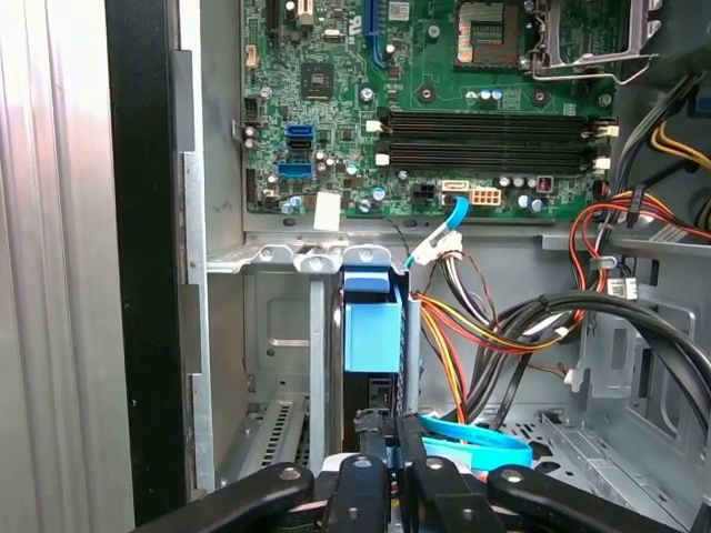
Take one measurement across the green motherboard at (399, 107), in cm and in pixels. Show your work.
Actual span ≈ 24.9 cm
Endpoints: (244, 106), (610, 110)
Apparent span = √((610 - 244)² + (110 - 106)²) = 366 px
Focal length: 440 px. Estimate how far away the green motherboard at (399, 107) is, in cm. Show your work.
Depth = focal length · actual span / apparent span = 440 · 24.9 / 366 = 29.9 cm
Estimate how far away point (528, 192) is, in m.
0.30
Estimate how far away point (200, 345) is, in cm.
15.9
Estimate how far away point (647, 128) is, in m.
0.29
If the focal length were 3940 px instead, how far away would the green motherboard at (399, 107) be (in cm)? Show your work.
Depth = focal length · actual span / apparent span = 3940 · 24.9 / 366 = 268.0 cm
